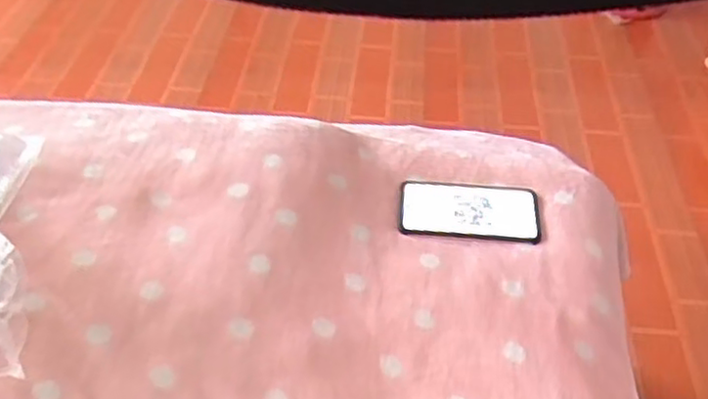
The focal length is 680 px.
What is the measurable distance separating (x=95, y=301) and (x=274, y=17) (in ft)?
4.636

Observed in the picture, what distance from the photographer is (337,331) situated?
68.1 cm

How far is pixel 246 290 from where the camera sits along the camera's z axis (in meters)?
0.690

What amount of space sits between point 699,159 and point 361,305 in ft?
4.103

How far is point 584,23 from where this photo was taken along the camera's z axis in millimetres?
1920

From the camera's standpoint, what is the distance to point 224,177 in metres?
0.797

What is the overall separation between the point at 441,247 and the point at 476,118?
106.6 cm

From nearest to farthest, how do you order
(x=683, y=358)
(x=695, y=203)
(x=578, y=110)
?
1. (x=683, y=358)
2. (x=695, y=203)
3. (x=578, y=110)

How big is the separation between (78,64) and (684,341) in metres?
1.676

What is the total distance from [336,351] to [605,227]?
0.355 metres

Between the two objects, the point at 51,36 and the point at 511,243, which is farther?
the point at 51,36

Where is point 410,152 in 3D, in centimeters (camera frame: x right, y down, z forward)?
(7.3, -6.2, 88.7)

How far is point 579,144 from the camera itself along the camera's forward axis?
1675mm

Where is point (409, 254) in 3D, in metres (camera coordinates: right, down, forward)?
(0.062, 0.062, 0.767)

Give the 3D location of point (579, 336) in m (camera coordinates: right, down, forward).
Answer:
(0.237, 0.144, 0.715)

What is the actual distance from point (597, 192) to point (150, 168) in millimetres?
535

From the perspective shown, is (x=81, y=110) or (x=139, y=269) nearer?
(x=139, y=269)

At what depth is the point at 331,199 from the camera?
79.4cm

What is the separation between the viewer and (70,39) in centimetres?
199.9

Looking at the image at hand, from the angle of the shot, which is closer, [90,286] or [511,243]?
[90,286]

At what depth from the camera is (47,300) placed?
66.3 centimetres

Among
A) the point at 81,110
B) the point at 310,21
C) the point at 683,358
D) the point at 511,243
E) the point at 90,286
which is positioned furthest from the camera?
the point at 310,21

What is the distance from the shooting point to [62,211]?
76.3cm
